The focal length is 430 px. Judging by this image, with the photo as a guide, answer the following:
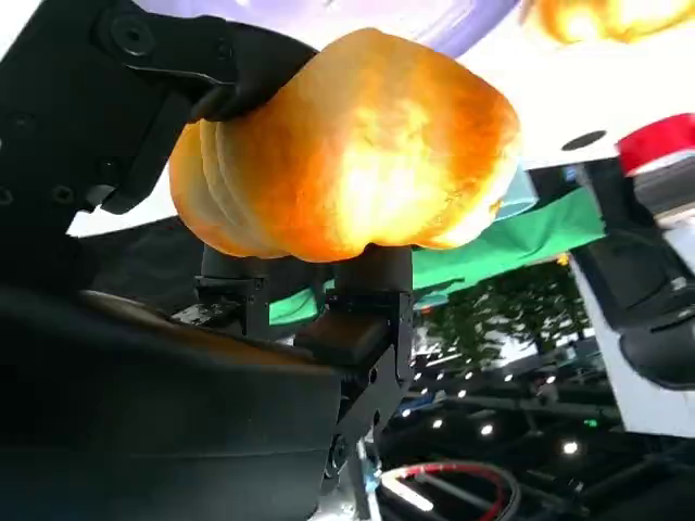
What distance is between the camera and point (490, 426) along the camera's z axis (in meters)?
4.690

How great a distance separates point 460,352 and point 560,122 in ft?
14.254

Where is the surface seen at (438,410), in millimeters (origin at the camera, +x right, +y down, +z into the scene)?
(1033, 1686, 4876)

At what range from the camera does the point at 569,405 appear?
14.778 feet

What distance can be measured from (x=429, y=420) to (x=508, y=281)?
1.843 meters

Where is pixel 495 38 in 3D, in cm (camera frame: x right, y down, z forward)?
(9.9, -15.2, 28.4)

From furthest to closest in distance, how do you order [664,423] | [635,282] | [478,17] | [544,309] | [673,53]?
[544,309] → [664,423] → [635,282] → [673,53] → [478,17]

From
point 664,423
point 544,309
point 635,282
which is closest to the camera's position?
point 635,282

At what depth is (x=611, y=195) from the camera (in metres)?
1.192

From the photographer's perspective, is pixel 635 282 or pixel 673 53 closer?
pixel 673 53

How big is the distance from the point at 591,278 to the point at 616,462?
3611 mm

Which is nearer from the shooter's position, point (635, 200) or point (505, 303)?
point (635, 200)

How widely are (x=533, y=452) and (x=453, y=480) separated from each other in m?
0.963

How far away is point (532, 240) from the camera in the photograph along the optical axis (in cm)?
94.5

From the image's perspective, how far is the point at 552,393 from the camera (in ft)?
15.041

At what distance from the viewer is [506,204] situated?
0.370 meters

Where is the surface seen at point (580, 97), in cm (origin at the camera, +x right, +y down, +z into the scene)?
(22.7, -16.4, 41.3)

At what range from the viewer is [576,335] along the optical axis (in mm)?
4321

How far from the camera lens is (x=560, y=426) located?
14.711ft

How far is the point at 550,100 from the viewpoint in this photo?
15.86 inches

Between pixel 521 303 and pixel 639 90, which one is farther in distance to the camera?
pixel 521 303

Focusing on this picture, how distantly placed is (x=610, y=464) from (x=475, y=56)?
4.715 metres

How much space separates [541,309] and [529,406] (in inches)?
45.67
